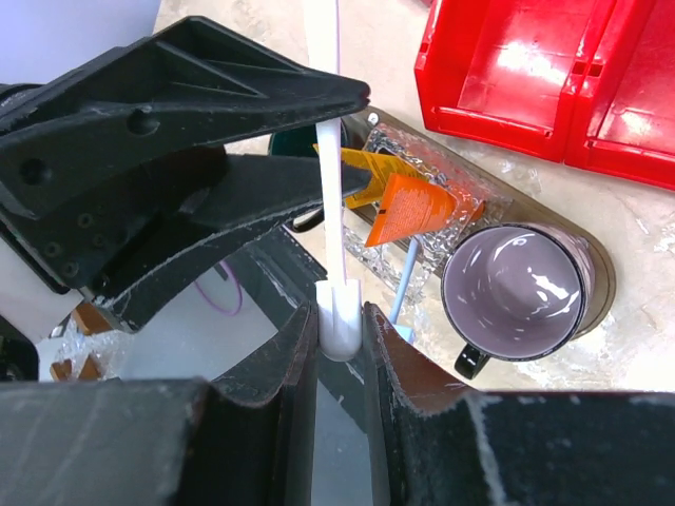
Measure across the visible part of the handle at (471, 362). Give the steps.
Real size ~ 1.8 cm
Opposite edges: (459, 355), (481, 369)
Apparent size = sqrt((481 - 459)**2 + (369 - 355)**2) = 26 px
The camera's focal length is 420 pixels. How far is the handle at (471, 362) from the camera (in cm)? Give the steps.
Depth = focal length * real size / apparent size = 420 * 1.8 / 26 = 29.1 cm
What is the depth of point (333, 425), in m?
0.498
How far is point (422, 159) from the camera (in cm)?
29.3
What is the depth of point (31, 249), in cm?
13.3
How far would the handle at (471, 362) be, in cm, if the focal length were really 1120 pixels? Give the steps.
Depth = focal length * real size / apparent size = 1120 * 1.8 / 26 = 77.5 cm
